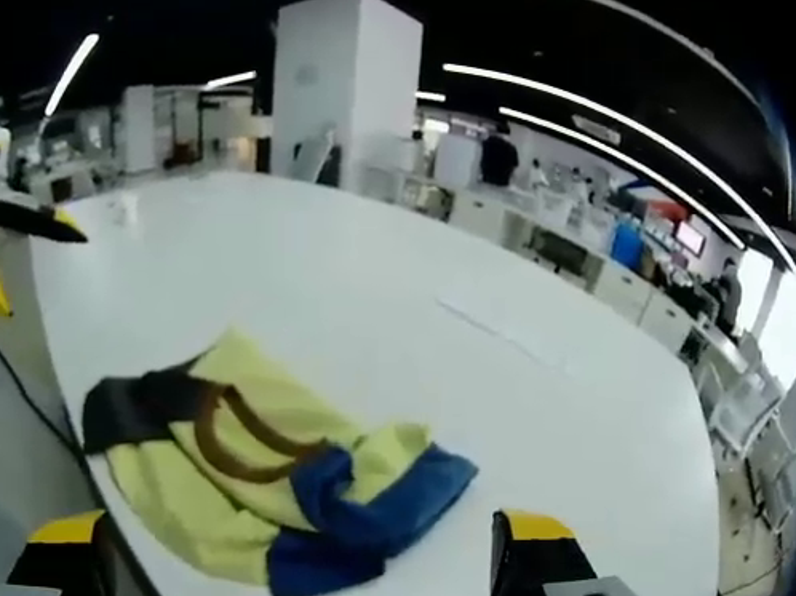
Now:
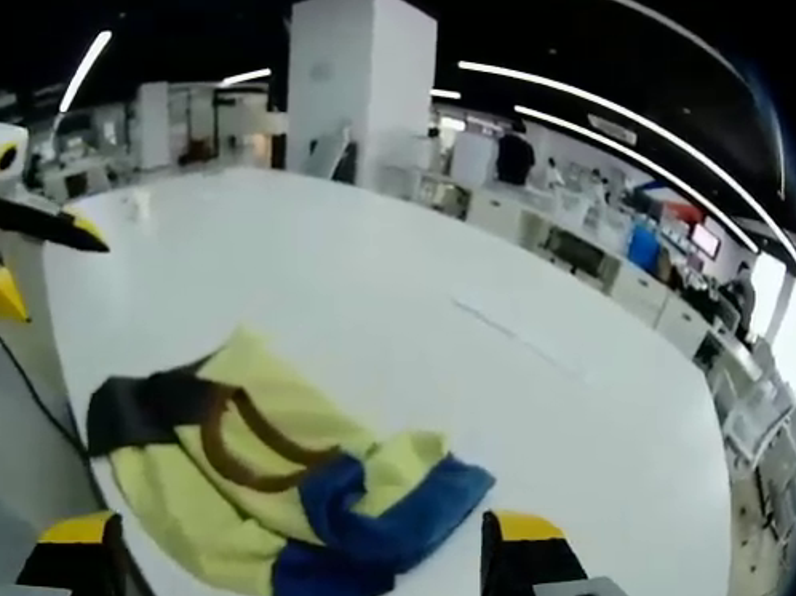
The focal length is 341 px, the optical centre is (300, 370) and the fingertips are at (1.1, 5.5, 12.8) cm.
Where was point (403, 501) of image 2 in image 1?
[390, 488]
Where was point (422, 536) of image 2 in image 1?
[409, 520]
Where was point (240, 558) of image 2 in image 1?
[236, 547]
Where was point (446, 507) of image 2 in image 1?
[431, 494]
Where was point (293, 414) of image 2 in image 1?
[282, 410]
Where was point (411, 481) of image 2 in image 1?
[397, 470]
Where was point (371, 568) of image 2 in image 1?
[361, 552]
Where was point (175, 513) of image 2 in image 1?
[171, 507]
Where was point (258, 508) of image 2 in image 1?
[252, 499]
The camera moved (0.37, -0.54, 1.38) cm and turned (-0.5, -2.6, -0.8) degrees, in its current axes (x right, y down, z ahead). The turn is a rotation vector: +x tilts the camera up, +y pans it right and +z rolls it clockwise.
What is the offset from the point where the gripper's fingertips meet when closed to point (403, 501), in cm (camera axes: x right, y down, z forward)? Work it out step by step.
In image 1: (390, 488)
Lens distortion: too large to triangulate
Depth by eye ≈ 23.0 cm
Right of the camera ≈ 7.6 cm
Down from the camera ≈ 9.7 cm
From the fingertips = (right, down, depth) − fingertips = (7.6, 9.7, 23.0) − (1.1, 5.5, 12.8) = (6.5, 4.2, 10.2) cm
Is that point where the fingertips would close? no
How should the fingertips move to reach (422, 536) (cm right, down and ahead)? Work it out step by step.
In image 1: (409, 520)
Lens distortion: too large to triangulate
Depth by eye ≈ 19.9 cm
Right of the camera ≈ 8.2 cm
Down from the camera ≈ 11.2 cm
From the fingertips = (right, down, depth) − fingertips = (8.2, 11.2, 19.9) − (1.1, 5.5, 12.8) = (7.1, 5.7, 7.1) cm
Is that point where the fingertips would close? no
